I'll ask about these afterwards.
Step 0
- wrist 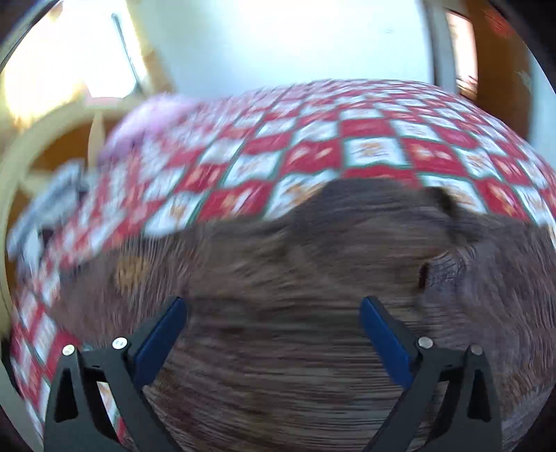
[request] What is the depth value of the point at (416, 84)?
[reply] 62.0cm
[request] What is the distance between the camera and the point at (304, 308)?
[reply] 12.4cm
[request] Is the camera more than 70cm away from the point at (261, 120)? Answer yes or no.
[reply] No
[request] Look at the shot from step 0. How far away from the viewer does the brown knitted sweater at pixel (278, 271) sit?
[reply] 14.8cm
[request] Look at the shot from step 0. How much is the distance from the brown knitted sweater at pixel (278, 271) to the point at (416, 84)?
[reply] 110.5cm
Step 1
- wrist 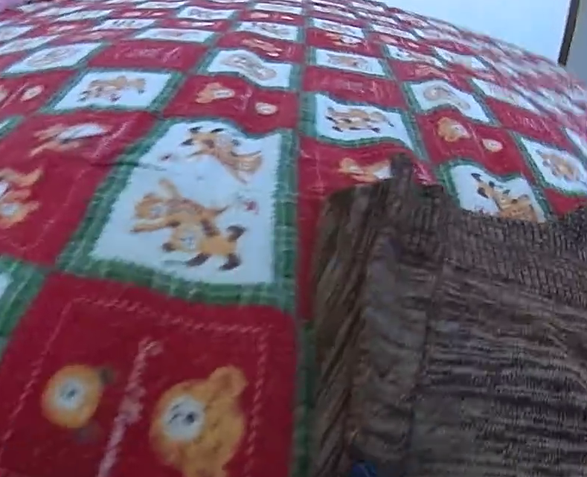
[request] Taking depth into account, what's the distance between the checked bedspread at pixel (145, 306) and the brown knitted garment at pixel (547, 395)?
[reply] 14.5cm
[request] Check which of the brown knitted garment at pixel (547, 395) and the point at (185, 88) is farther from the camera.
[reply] The point at (185, 88)
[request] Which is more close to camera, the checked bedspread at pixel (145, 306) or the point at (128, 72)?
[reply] The checked bedspread at pixel (145, 306)
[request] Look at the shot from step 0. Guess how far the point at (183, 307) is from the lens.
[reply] 9.9cm
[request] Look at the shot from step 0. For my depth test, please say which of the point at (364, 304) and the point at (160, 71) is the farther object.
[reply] The point at (160, 71)
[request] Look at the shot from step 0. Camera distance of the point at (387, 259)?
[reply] 13.6cm
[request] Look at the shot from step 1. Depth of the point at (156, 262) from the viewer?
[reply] 17.0cm
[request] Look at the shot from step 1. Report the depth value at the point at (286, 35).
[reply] 54.2cm
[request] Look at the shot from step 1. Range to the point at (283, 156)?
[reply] 26.5cm
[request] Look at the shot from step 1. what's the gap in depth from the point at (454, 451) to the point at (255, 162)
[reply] 14.1cm
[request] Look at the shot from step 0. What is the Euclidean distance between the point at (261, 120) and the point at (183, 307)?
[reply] 52.6cm
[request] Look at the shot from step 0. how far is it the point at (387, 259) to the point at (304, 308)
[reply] 7.0cm
